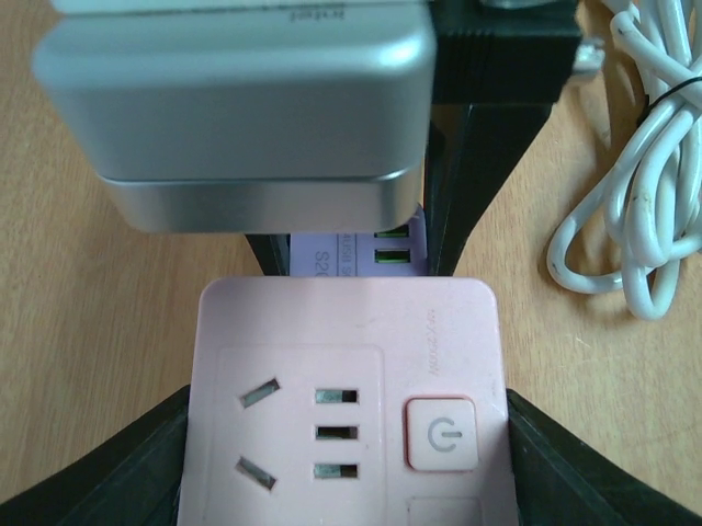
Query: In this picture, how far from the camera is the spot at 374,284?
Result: 3.3 inches
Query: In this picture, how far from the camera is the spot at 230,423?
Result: 3.0 inches
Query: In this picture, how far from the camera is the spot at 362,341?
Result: 3.2 inches
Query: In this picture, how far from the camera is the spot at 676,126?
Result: 6.2 inches
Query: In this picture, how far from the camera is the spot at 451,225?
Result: 3.4 inches
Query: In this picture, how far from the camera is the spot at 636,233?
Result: 5.5 inches
